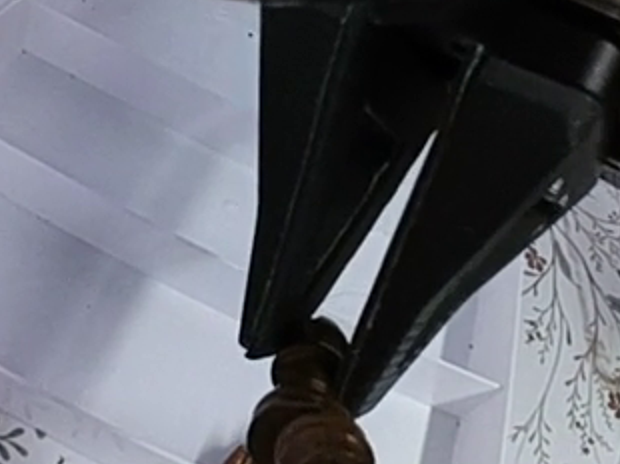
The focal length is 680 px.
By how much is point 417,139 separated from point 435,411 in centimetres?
17.7

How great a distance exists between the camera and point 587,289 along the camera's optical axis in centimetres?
36.5

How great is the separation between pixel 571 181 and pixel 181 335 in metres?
0.180

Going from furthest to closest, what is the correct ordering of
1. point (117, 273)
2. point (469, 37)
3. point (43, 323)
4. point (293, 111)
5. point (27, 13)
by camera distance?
point (27, 13) > point (117, 273) > point (43, 323) > point (293, 111) > point (469, 37)

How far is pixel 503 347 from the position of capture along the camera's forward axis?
0.276 metres

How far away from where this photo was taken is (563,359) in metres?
0.327

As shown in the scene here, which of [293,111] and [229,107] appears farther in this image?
[229,107]

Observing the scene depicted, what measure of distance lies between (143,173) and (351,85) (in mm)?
195

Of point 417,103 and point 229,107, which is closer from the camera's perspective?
point 417,103

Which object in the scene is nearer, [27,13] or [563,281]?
[27,13]

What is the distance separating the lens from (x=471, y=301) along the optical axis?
32.3 cm

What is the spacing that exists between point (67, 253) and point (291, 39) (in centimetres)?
17.4

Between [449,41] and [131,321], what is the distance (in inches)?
7.27

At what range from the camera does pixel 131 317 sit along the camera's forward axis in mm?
256

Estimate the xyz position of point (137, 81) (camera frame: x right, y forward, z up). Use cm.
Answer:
(-8.1, 30.7, 6.9)

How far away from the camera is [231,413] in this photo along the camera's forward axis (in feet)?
0.817

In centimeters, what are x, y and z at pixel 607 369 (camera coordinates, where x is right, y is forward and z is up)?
(15.6, 33.4, -7.5)

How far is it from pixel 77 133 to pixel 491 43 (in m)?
0.235

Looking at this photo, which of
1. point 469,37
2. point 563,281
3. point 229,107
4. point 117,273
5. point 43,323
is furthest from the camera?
point 563,281

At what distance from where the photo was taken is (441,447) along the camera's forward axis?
0.879 ft

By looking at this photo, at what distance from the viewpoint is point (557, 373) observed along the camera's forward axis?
32.0cm

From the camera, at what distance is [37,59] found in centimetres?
30.9

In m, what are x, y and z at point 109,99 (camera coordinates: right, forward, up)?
(-0.097, 0.312, 0.062)
